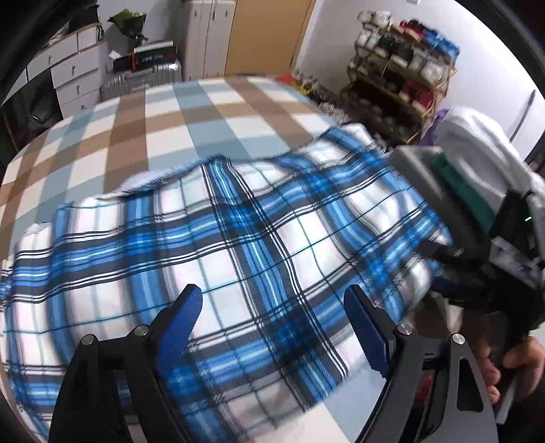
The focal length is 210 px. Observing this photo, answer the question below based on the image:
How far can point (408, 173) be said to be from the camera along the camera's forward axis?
0.279m

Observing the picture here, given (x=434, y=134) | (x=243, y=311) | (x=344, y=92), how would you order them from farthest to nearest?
(x=344, y=92), (x=434, y=134), (x=243, y=311)

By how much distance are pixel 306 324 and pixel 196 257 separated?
91mm

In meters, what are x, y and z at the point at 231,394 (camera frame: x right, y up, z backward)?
(-0.025, -0.103, -0.104)

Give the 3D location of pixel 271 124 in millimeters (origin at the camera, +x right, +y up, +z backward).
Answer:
(2, 176, -310)

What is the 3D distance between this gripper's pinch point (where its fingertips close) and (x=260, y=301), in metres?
0.017

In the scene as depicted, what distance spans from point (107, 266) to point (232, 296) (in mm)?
100

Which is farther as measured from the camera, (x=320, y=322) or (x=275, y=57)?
(x=275, y=57)

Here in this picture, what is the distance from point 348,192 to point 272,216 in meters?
0.081

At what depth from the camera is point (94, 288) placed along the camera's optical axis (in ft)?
0.366

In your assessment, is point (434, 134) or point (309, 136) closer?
point (309, 136)

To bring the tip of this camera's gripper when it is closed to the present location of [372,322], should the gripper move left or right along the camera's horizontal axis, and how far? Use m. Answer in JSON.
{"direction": "right", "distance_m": 0.043}

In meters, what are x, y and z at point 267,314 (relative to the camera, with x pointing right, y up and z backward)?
(-0.002, -0.056, -0.137)

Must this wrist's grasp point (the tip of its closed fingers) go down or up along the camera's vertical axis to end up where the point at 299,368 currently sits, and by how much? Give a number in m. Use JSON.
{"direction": "down", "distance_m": 0.056}

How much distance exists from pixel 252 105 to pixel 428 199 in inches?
13.50

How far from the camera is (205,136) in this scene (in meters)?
0.263

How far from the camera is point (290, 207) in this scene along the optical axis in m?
0.173

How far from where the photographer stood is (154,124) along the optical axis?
0.264 m

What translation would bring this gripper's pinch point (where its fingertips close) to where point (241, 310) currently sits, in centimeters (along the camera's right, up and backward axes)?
(-1.9, -1.7, -0.5)

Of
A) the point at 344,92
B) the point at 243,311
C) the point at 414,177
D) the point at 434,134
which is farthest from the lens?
the point at 344,92

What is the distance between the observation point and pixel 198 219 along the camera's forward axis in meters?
0.159

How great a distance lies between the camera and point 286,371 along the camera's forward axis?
0.118m

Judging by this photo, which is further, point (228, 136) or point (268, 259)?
point (228, 136)

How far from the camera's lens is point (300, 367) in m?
0.121

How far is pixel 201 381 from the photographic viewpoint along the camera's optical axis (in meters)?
0.104

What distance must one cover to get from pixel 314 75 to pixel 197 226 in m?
2.179

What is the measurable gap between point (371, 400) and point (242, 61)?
2201 millimetres
